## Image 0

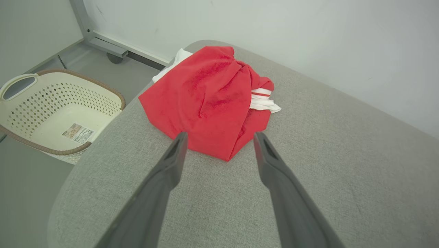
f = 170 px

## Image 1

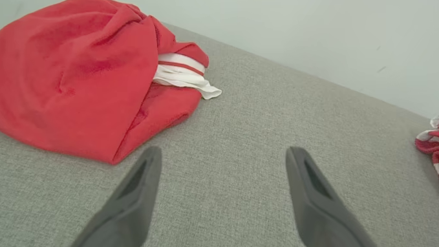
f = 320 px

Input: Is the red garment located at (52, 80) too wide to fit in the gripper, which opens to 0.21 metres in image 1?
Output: no
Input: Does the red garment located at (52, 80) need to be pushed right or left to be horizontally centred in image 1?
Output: right
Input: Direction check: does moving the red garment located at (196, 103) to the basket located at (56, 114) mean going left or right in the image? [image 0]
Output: left
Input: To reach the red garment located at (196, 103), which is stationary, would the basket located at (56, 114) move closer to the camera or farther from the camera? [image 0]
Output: closer
